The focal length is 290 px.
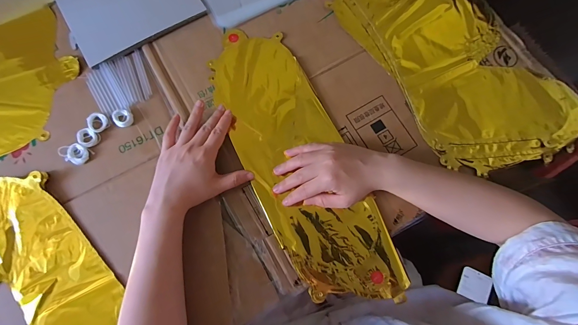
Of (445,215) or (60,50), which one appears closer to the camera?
(445,215)

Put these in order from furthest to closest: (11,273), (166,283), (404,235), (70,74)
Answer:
(404,235)
(70,74)
(11,273)
(166,283)

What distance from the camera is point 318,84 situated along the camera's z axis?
1.409ft

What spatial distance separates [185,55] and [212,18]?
0.07 meters

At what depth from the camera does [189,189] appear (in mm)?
347

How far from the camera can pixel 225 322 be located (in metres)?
0.35

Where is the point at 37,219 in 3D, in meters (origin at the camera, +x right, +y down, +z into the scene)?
(-0.327, 0.074, 0.372)

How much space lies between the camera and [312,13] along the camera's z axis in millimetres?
467

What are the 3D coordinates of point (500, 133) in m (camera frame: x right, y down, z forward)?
(0.312, -0.043, 0.423)

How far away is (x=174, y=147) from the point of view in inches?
14.77

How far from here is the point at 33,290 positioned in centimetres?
35.7

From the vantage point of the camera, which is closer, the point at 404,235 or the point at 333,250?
the point at 333,250

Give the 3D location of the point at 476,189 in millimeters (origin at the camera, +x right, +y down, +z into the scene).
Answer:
(234, 34, 358)

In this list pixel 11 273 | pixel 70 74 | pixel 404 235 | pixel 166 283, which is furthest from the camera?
pixel 404 235

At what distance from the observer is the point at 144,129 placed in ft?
1.34

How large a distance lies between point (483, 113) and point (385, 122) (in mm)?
154

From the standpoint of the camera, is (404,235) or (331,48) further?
(404,235)

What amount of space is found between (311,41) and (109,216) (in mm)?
384

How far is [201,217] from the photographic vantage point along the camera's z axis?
1.248ft

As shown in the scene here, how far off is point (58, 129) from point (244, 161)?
0.27 metres

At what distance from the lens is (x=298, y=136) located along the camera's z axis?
1.325 ft

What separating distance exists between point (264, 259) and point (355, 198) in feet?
0.47

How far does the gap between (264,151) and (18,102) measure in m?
0.36
